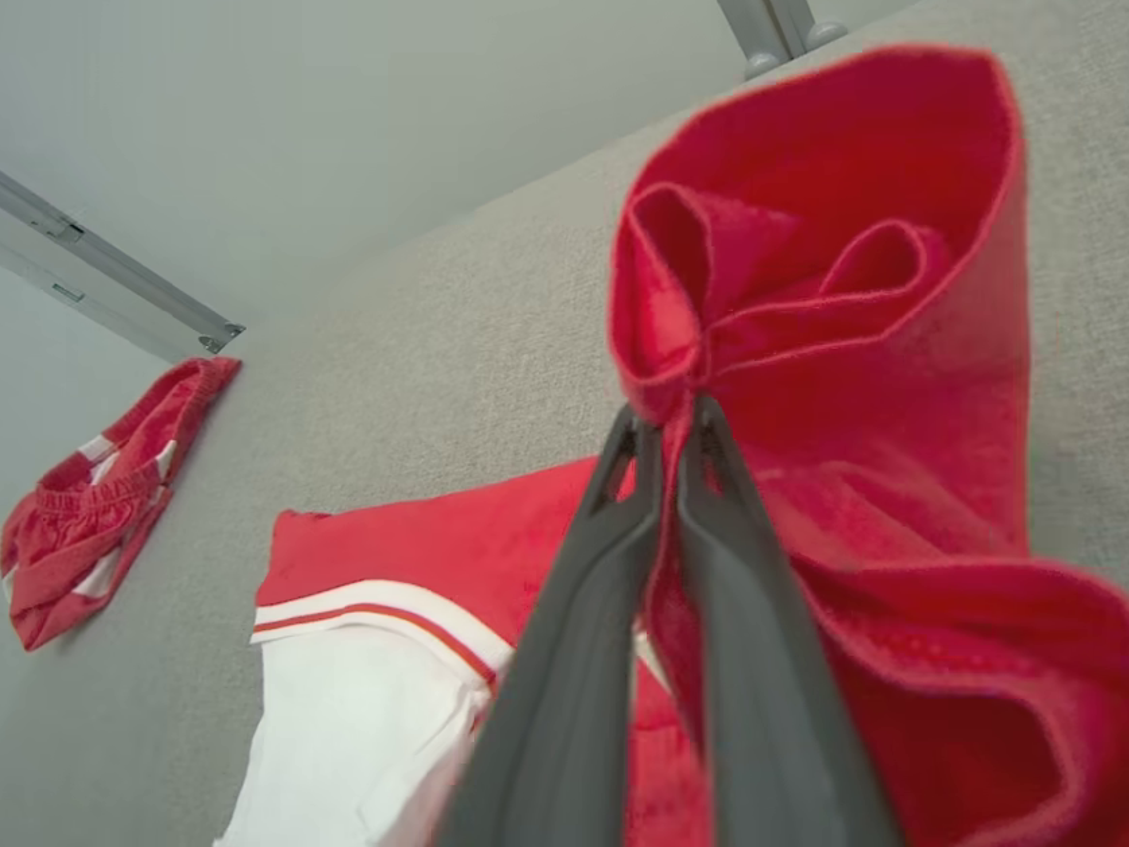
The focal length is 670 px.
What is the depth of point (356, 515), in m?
0.312
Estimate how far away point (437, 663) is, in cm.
23.1
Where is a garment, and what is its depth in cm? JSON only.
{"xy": [81, 521], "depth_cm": 45.8}
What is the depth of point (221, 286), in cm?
104.2
